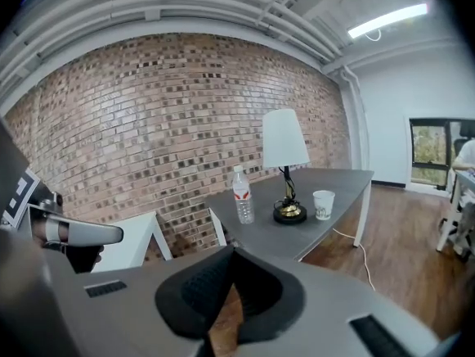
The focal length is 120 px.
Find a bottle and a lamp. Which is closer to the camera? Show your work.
Bottle: pixel (241, 186), depth ≈ 43.6 cm
Lamp: pixel (283, 141), depth ≈ 33.8 cm
Compare the depths: 33.8 < 43.6
Closer: lamp
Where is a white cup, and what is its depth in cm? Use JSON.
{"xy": [323, 199], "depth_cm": 34.9}
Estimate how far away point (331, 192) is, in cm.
36.5
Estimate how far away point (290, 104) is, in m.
1.215
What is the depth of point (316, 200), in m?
0.372
